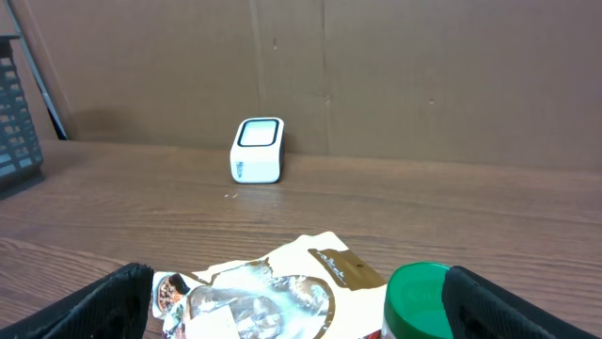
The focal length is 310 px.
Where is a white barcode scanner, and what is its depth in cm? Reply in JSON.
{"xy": [258, 146], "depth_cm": 55.4}
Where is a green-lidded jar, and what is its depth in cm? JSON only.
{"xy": [415, 311], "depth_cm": 19.9}
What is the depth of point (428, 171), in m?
0.553
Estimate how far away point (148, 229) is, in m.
0.450
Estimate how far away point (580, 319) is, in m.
0.273
